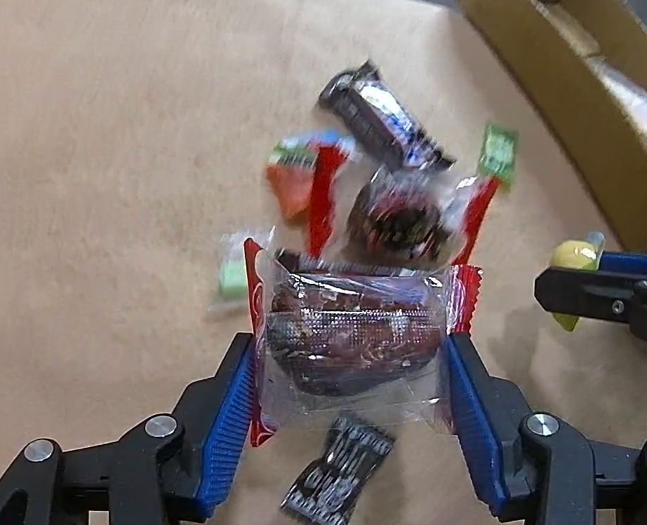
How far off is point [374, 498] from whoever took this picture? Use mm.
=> 167
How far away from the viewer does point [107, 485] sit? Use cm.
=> 6.7
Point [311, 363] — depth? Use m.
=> 0.115
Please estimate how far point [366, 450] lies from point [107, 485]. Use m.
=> 0.122
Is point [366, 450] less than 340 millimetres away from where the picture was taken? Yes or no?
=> Yes.
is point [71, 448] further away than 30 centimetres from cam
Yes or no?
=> No.
